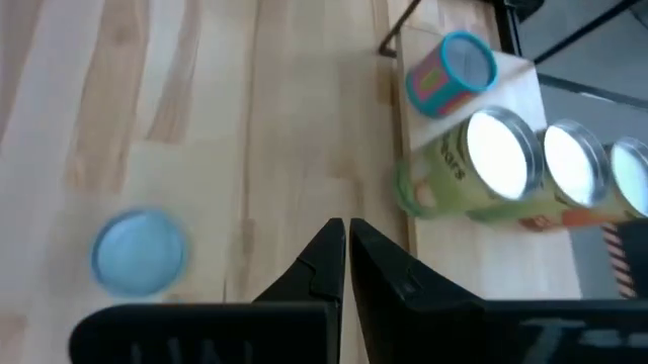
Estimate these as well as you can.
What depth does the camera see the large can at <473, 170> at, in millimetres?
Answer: 216 mm
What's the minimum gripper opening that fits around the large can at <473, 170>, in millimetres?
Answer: 61 mm
